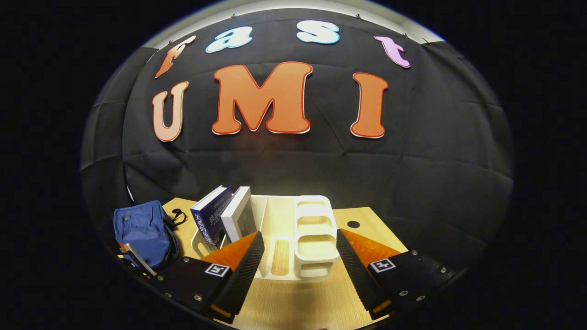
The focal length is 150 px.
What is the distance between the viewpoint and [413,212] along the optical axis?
659 millimetres

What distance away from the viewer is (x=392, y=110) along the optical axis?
1.503 ft

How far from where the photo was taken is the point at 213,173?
1.826 feet

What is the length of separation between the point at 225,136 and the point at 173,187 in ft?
1.692

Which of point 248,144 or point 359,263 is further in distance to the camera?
point 248,144

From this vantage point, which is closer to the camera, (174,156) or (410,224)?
(174,156)

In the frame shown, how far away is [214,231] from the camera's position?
10.58 inches

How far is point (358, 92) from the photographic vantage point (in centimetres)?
43.5

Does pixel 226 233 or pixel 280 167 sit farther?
pixel 280 167

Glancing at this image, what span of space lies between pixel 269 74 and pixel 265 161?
0.365 m

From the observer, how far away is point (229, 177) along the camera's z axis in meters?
0.565

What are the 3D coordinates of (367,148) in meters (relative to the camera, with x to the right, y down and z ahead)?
(0.283, -0.093, 0.516)

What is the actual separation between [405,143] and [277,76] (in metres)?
0.612

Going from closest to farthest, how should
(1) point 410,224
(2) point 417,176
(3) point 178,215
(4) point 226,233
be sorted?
(4) point 226,233 < (3) point 178,215 < (2) point 417,176 < (1) point 410,224

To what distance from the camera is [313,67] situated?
0.402 m

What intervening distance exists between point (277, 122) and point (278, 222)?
0.374m

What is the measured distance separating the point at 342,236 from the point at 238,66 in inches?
24.63

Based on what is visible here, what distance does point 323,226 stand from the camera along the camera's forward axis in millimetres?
333

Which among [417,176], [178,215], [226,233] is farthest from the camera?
[417,176]

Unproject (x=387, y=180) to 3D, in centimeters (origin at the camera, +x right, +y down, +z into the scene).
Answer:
(43.0, 5.8, 57.9)

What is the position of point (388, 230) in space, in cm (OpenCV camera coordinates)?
(37.9, 27.9, 45.1)

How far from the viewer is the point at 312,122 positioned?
47.3cm

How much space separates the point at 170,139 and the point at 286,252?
2.280 feet
